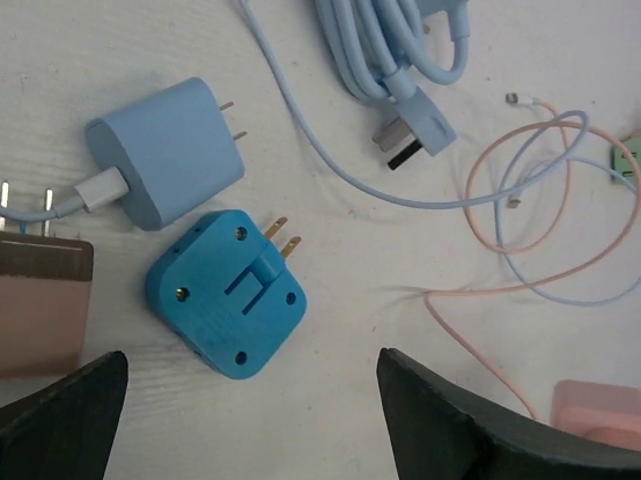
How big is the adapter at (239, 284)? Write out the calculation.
Actual size ≈ 6.5 cm
Edge pixels: (187, 232), (289, 334)
Size in pixels = √((289 − 187)² + (334 − 232)²) = 144 px
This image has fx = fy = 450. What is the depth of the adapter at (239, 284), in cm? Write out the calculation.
Distance from the camera = focal length × actual size ÷ size in pixels = 450 × 6.5 ÷ 144 = 20.3 cm
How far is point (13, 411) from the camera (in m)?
0.094
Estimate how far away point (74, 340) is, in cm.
14.3
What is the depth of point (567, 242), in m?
0.405
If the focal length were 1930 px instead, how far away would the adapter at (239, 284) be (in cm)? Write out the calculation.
Distance from the camera = focal length × actual size ÷ size in pixels = 1930 × 6.5 ÷ 144 = 87.1 cm
